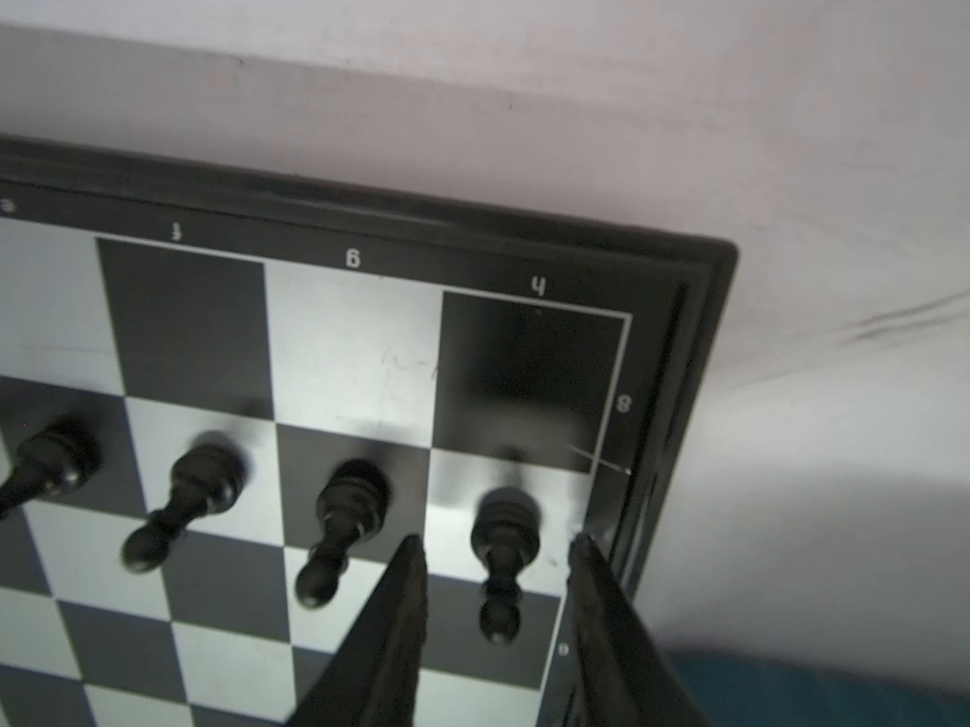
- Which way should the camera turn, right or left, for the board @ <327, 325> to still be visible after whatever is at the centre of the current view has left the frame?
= left
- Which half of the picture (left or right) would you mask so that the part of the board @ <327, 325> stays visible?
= right
